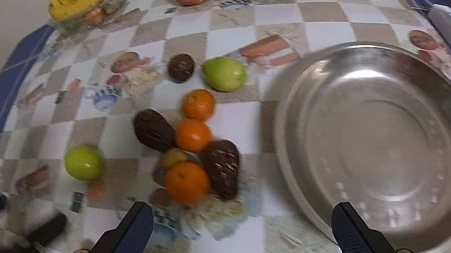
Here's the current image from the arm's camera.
Not the length, the width: how wide is the green fruit at pixel (224, 72)? Tell me briefly.
Answer: 1.8 inches wide.
Of the green fruit at pixel (224, 72) and the orange at pixel (186, 180), which has the smaller depth? Tell me briefly.
Answer: It looks like the orange is nearer.
distance from camera to the steel plate? Tell me briefly.
Answer: 9.3 inches or so.
